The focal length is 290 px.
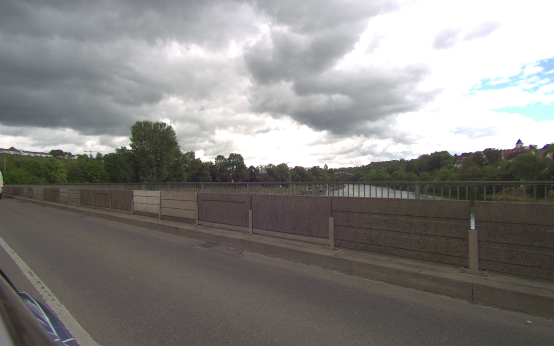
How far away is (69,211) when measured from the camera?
14.4 m

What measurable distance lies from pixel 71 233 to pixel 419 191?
9.06 m

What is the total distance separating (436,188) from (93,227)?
384 inches

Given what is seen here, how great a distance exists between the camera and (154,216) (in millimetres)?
9541

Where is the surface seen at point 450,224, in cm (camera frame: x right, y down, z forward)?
(246, 71, 399)

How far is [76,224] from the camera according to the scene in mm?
10161

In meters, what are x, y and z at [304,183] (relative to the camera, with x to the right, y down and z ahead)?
(0.83, 0.28, 7.44)

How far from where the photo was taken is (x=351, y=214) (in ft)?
16.2

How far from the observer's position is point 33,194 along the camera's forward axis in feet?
75.9

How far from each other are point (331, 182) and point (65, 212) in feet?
45.3

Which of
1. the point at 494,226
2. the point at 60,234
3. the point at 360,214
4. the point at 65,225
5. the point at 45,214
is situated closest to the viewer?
the point at 494,226

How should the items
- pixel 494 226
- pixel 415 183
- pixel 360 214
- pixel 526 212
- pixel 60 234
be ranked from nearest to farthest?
pixel 526 212, pixel 494 226, pixel 360 214, pixel 415 183, pixel 60 234

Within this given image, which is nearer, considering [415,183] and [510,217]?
[510,217]

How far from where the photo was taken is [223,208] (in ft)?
23.5

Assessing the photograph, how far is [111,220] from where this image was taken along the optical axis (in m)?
10.8

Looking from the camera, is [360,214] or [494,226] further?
[360,214]

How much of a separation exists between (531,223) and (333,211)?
8.66ft

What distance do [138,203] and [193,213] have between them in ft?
11.8

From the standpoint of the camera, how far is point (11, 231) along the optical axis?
8.81 meters

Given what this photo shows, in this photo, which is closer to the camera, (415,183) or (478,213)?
(478,213)

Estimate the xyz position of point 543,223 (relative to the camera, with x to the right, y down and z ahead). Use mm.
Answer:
(3143, 586, 3346)

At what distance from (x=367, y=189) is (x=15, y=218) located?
13788mm

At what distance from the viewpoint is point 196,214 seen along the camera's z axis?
7.88 meters
